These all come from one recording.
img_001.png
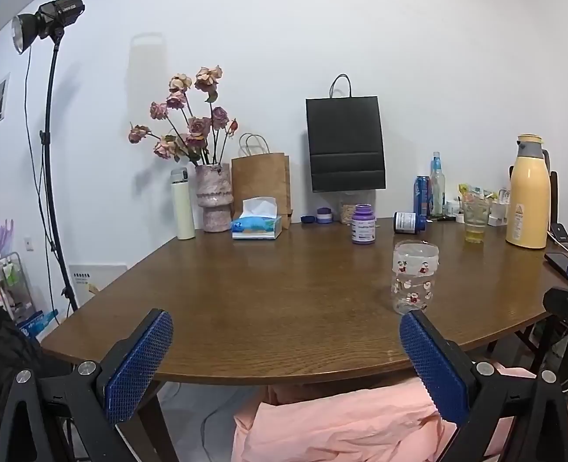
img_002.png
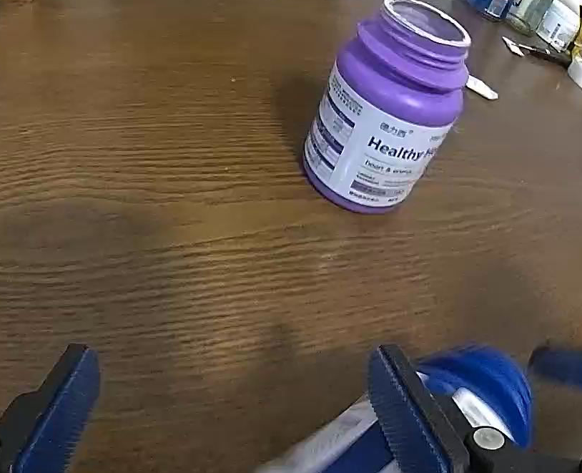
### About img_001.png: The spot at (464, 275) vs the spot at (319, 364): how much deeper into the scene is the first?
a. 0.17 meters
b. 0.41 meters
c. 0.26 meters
a.

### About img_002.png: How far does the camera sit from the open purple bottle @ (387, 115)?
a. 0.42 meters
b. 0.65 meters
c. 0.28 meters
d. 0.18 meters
d.

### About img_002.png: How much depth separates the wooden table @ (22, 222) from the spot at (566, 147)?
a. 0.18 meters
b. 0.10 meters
a.

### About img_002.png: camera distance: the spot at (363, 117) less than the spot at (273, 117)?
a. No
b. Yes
b.

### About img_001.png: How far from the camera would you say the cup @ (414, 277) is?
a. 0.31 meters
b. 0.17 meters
a.

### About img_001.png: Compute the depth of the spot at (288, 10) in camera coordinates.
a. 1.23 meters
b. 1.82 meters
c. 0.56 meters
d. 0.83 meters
d.

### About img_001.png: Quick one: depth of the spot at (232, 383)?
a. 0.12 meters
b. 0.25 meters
b.

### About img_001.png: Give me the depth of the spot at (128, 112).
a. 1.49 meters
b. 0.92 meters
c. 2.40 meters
b.

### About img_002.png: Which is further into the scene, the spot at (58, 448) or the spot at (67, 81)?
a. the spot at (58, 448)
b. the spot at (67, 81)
b.

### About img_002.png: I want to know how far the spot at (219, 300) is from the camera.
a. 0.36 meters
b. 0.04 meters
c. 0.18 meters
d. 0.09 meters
c.

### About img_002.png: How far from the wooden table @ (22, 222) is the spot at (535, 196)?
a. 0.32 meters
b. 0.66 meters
a.

